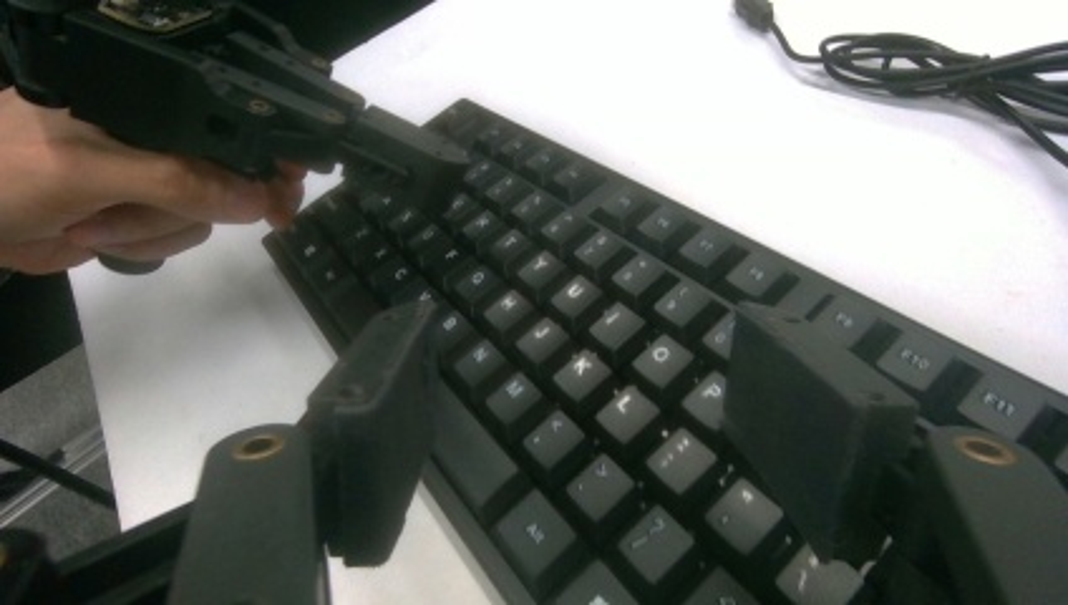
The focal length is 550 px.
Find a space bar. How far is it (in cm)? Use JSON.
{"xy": [479, 470], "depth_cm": 15.3}
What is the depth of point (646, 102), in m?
0.281
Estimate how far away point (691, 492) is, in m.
0.132
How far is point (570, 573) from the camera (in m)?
0.131
